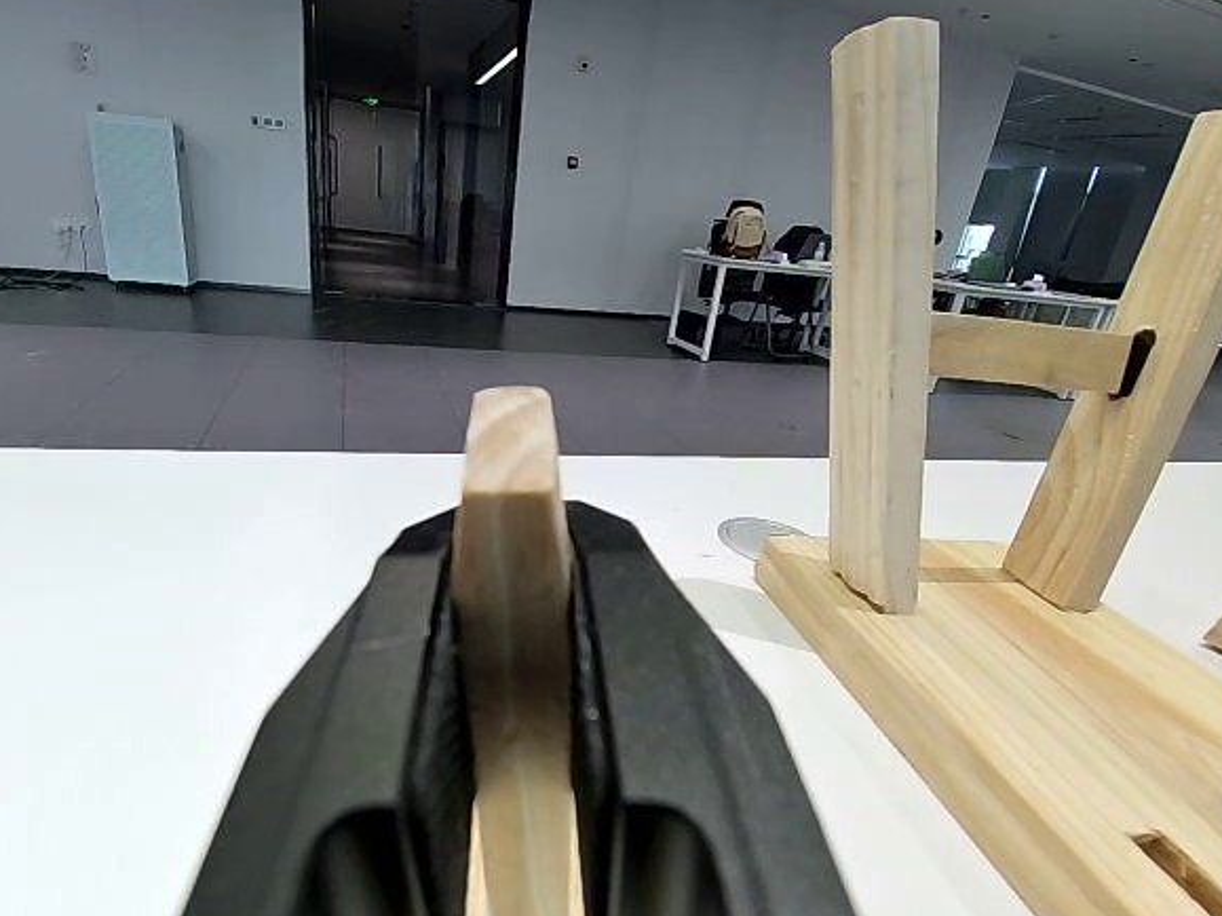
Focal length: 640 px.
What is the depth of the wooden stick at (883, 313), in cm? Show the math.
Physical size ~ 21.0 cm
Endpoints: (882, 606), (885, 22)
Size in pixels = sqrt((885 - 882)**2 + (606 - 22)**2) = 584 px
Depth = focal length * physical size / size in pixels = 640 * 21.0 / 584 = 23.0 cm
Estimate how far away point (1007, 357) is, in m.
0.253
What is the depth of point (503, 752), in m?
0.077
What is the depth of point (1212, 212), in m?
0.241
